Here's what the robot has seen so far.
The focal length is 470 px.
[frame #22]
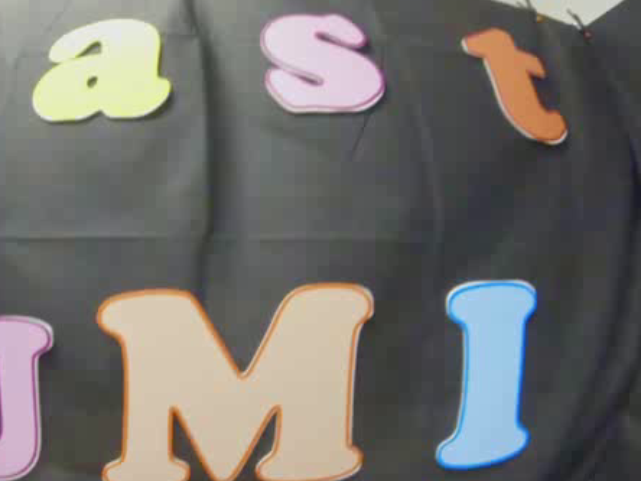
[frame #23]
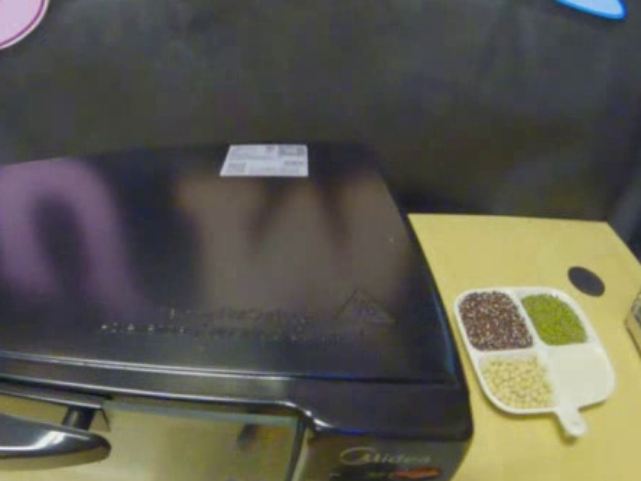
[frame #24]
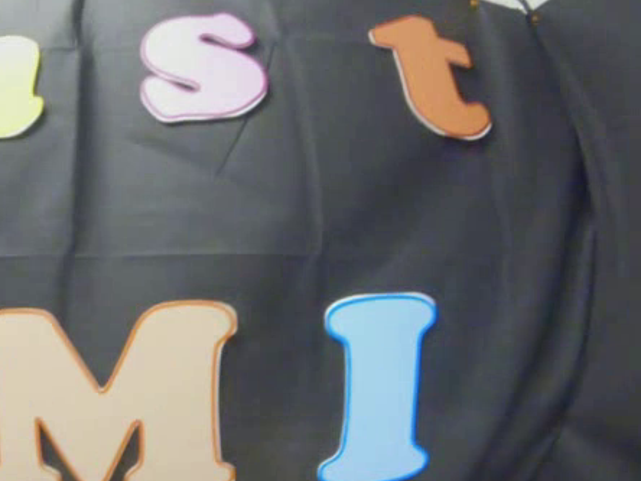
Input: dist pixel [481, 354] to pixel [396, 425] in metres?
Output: 0.174 m.
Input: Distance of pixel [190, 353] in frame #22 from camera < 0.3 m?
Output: No.
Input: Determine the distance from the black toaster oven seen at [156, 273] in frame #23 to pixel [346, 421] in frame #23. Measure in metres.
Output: 0.096 m.
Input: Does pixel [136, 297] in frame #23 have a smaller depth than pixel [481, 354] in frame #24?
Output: Yes.
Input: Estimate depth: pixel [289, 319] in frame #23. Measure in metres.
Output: 0.150 m.
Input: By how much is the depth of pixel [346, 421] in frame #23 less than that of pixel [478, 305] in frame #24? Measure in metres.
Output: 0.561 m.
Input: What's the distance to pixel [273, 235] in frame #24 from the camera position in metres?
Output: 0.630 m.
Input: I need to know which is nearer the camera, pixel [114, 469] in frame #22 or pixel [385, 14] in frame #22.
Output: Pixel [114, 469] in frame #22.
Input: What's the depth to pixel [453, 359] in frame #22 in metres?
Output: 0.632 m.
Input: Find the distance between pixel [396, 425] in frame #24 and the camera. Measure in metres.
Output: 0.605 m.
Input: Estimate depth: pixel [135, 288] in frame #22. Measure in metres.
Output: 0.575 m.
